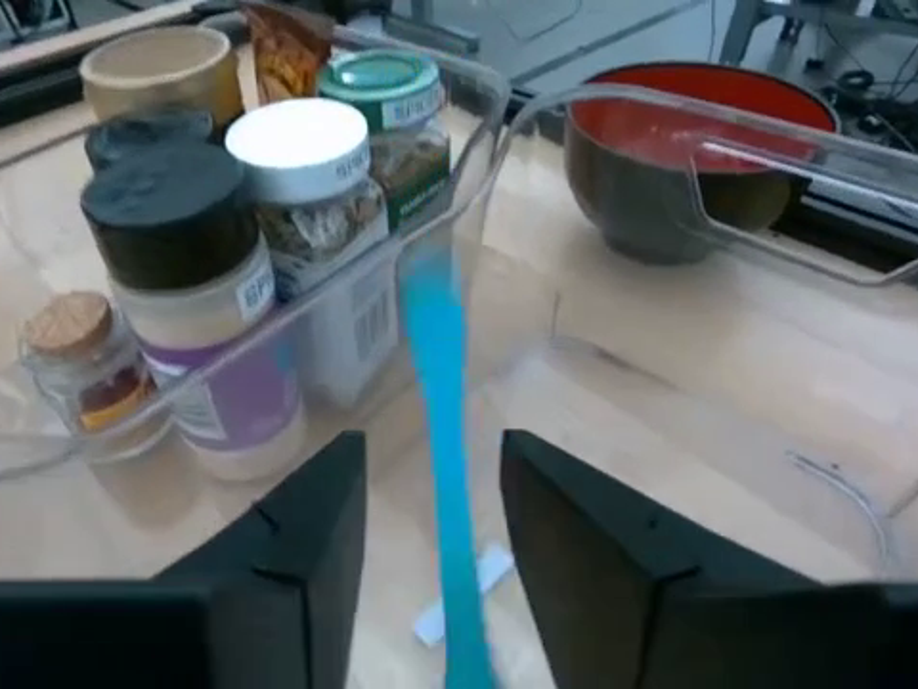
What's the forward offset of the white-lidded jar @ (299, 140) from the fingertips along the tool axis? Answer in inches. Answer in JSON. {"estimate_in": 4.0}
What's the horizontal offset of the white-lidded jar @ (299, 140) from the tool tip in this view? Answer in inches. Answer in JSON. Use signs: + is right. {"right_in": -1.3}
